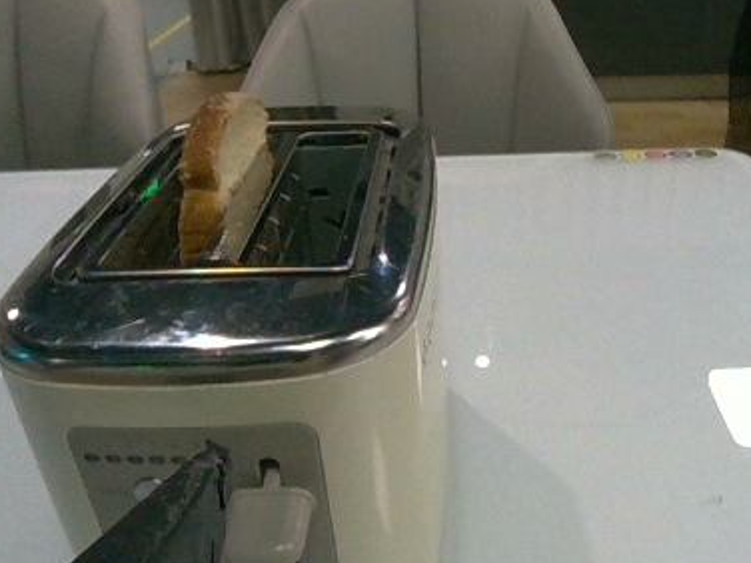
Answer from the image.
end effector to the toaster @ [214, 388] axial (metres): 0.119
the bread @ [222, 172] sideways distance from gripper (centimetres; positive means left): 10.6
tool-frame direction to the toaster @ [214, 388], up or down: down
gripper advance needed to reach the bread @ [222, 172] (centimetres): 23.2
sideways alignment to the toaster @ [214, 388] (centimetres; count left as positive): 8.3
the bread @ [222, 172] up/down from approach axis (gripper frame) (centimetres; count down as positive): 5.8
